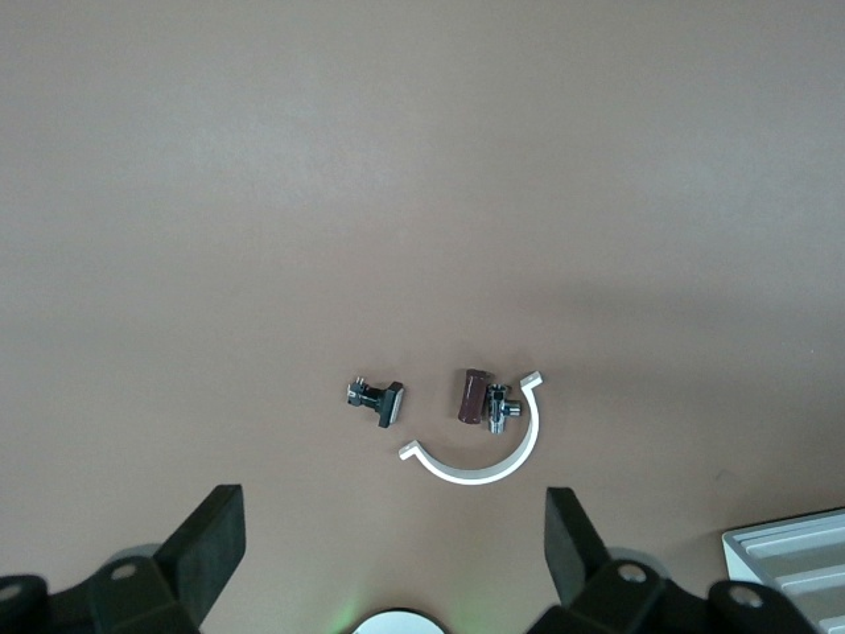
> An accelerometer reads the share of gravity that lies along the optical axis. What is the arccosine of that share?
around 12°
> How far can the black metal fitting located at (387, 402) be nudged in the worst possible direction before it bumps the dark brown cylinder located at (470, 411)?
around 0.070 meters
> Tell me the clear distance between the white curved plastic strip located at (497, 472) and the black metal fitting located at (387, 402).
around 0.035 meters
